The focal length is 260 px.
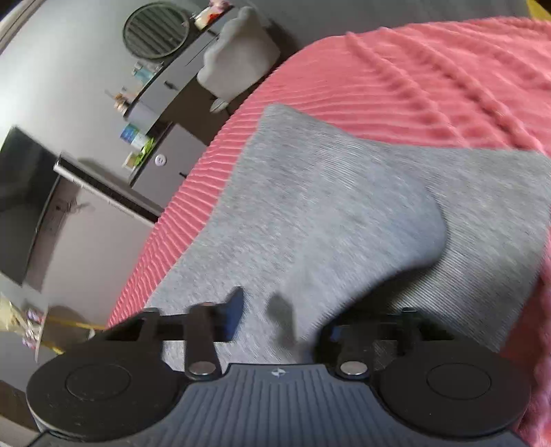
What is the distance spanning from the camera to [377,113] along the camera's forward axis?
19.7cm

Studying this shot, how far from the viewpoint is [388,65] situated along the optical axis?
0.667 ft

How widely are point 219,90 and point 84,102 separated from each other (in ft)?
3.047

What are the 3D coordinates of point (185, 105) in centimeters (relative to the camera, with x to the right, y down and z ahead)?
(-51.2, -69.5, 120.9)

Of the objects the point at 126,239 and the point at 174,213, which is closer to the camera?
the point at 174,213

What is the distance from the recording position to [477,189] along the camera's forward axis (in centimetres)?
10.4

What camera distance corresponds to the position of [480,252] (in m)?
0.094

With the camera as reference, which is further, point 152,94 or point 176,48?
point 176,48

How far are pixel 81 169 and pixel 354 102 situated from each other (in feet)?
4.911

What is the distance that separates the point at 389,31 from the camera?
25.0 centimetres

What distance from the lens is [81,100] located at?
1073 millimetres

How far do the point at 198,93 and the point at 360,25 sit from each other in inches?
35.87

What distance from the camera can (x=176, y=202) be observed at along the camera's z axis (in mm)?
456

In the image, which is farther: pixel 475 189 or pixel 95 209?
pixel 95 209

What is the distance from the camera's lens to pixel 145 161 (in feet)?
3.803

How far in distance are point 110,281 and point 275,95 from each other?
1899mm

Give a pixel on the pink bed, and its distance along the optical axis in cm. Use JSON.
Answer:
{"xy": [413, 86], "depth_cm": 17.4}

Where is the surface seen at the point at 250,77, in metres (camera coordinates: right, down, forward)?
(-0.140, -0.758, 1.075)
